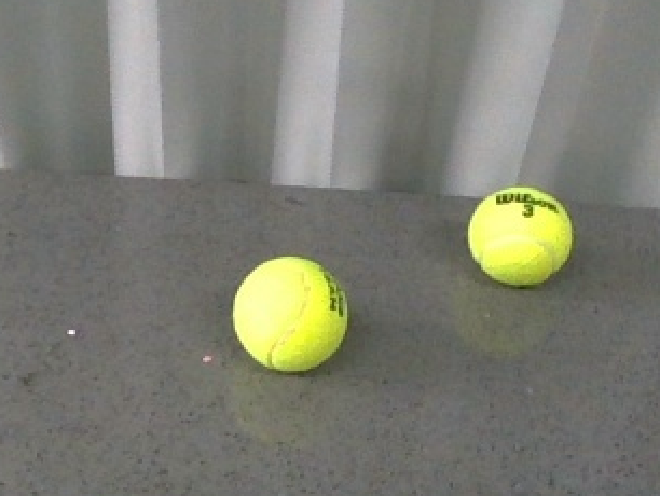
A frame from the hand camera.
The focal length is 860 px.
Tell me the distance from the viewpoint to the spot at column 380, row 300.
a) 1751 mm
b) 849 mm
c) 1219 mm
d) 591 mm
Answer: d)
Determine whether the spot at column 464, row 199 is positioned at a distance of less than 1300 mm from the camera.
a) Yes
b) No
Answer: a)
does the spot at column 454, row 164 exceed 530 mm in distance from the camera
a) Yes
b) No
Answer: a)
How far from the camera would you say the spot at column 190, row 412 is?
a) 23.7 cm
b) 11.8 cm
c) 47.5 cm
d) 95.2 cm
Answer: c)
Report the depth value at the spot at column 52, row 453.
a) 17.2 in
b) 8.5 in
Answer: a)
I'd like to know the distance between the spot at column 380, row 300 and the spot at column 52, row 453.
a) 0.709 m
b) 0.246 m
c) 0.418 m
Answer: b)
